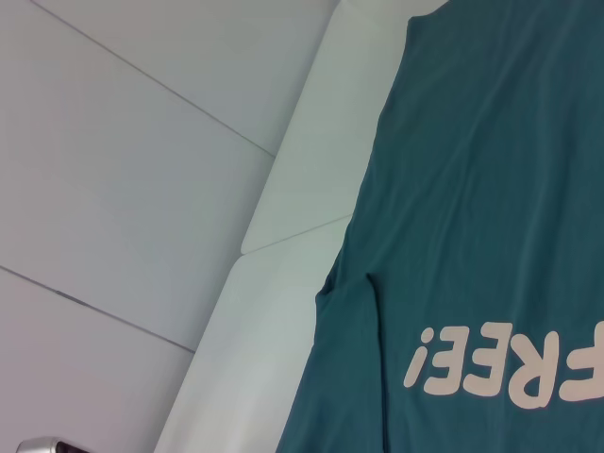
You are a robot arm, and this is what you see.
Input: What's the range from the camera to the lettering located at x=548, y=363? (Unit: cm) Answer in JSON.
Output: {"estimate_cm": 36.0}
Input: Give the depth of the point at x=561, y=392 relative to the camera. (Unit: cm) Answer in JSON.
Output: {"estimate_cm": 34.4}
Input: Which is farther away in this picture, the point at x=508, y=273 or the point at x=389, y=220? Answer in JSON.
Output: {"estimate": "point at x=389, y=220"}
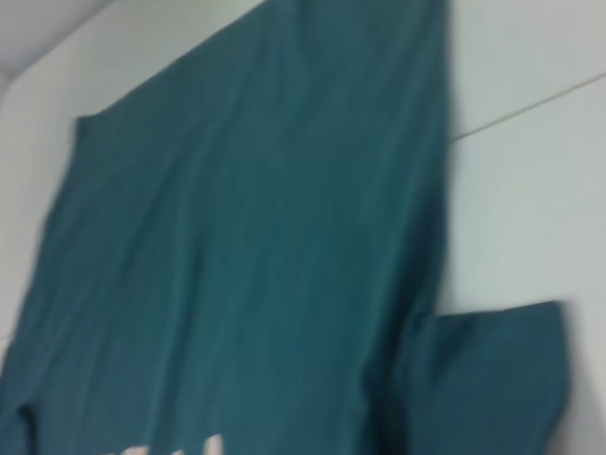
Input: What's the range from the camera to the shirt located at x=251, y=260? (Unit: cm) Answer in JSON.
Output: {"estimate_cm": 48.2}
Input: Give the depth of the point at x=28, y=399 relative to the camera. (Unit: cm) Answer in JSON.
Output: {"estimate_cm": 58.7}
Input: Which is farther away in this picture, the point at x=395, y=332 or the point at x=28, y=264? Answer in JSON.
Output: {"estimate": "point at x=28, y=264"}
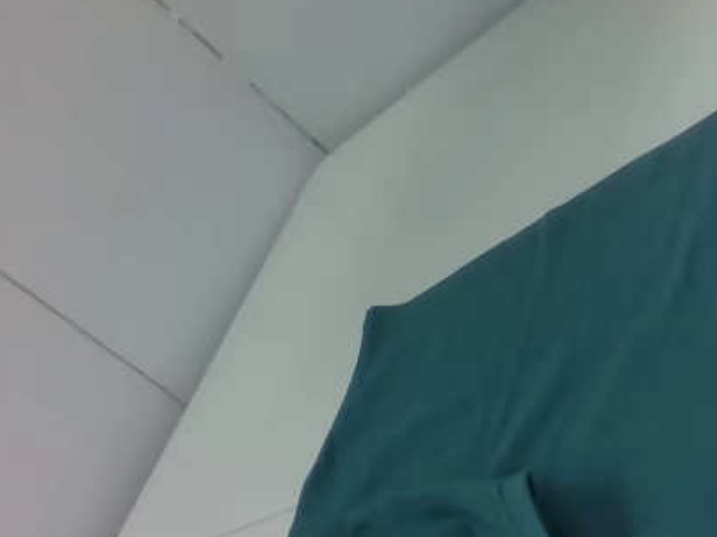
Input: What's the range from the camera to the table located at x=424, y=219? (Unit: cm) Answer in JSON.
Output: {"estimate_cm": 89.8}
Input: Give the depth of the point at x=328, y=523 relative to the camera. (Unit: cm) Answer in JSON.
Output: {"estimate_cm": 65.4}
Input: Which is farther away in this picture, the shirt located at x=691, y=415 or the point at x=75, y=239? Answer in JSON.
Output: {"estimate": "point at x=75, y=239"}
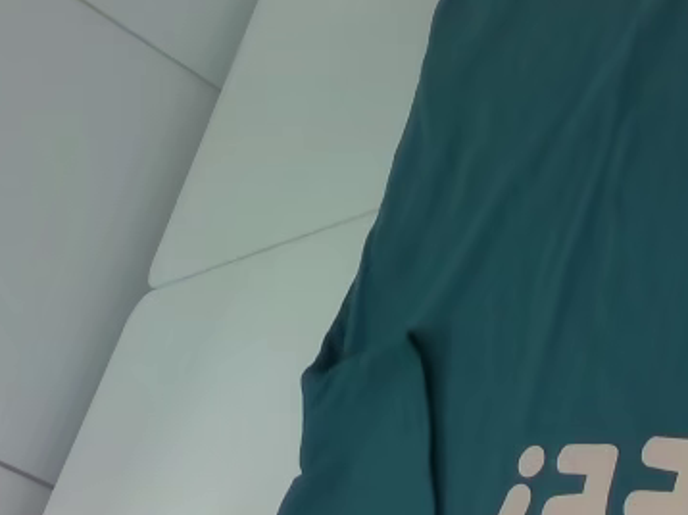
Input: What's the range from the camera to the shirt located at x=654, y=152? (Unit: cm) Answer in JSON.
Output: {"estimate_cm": 50.2}
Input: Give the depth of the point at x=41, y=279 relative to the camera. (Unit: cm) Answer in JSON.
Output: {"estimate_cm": 94.0}
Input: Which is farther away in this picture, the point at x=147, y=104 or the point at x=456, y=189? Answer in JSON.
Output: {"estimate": "point at x=147, y=104"}
